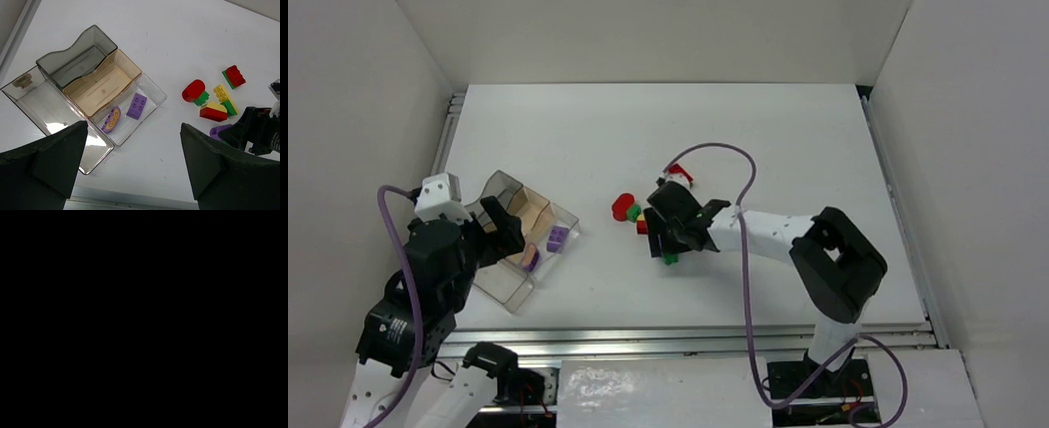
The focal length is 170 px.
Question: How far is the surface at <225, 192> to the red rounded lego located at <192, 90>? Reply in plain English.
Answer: Roughly 40.3cm in a straight line.

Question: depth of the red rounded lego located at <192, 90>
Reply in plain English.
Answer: Roughly 45.2cm.

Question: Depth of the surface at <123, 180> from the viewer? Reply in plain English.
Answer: Roughly 38.0cm.

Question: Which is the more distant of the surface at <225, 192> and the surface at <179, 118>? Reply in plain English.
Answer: the surface at <179, 118>

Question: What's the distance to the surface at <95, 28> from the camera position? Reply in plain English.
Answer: About 39.7cm.

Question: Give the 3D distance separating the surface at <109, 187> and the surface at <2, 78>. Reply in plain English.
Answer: The distance is about 33.7cm.

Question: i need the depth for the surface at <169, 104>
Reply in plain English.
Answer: Around 46.0cm.

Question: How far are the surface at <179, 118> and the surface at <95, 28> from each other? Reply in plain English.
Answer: Approximately 30.4cm.

